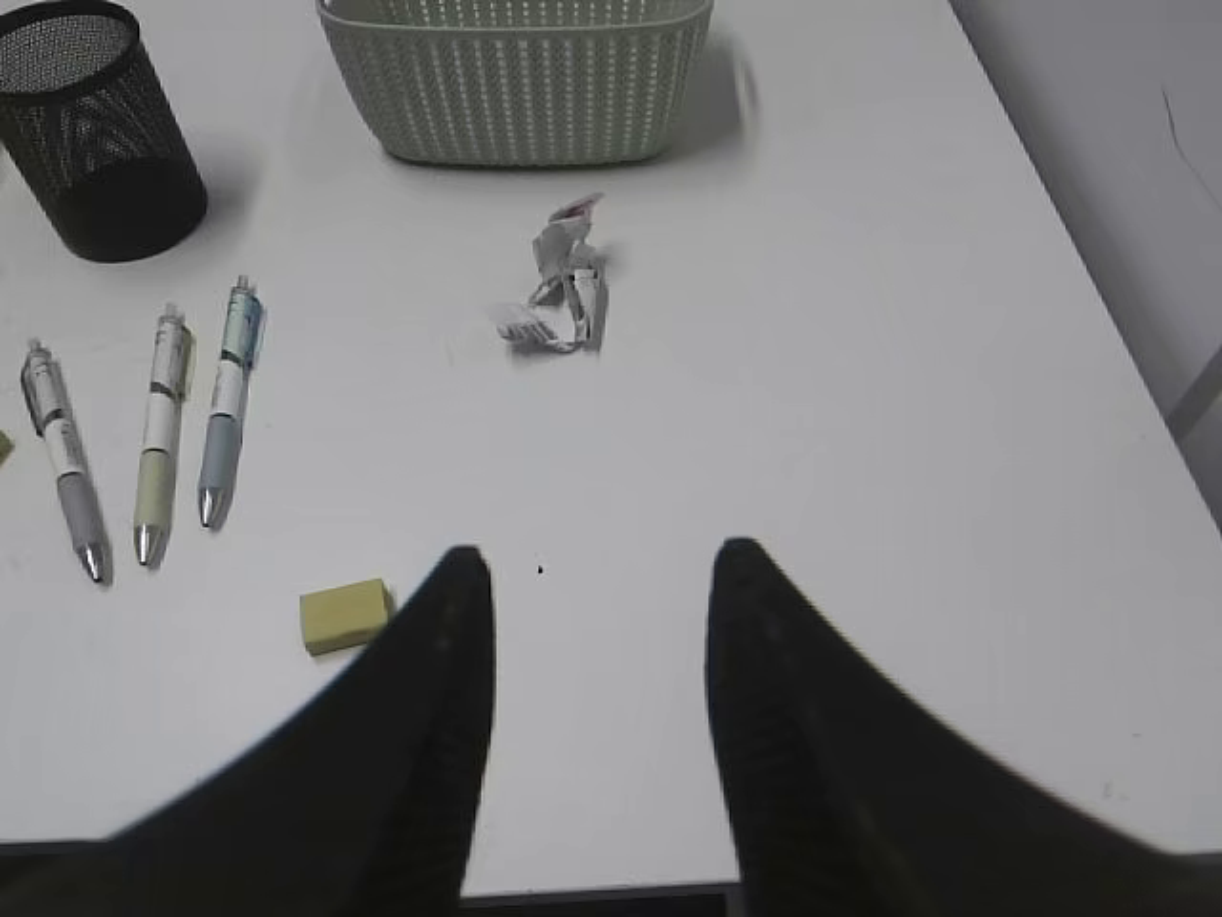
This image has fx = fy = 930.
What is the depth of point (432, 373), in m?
0.44
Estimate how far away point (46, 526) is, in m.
0.39
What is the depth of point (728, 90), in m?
0.57
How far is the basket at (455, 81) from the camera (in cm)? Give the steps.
True size ≈ 17.8 cm
Edges: (346, 83), (686, 83)
Size in pixels = 686 − 346 = 340 px
Distance = focal length × true size ÷ size in pixels = 930 × 17.8 ÷ 340 = 48.7 cm
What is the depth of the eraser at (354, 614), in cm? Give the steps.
True size ≈ 3.1 cm
Edges: (301, 627), (385, 608)
Size in pixels = √((385 − 301)² + (627 − 608)²) = 86 px
Distance = focal length × true size ÷ size in pixels = 930 × 3.1 ÷ 86 = 33.5 cm
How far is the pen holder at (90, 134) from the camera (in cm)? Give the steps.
True size ≈ 7.4 cm
Edges: (14, 160), (164, 99)
Size in pixels = √((164 − 14)² + (160 − 99)²) = 162 px
Distance = focal length × true size ÷ size in pixels = 930 × 7.4 ÷ 162 = 42.5 cm
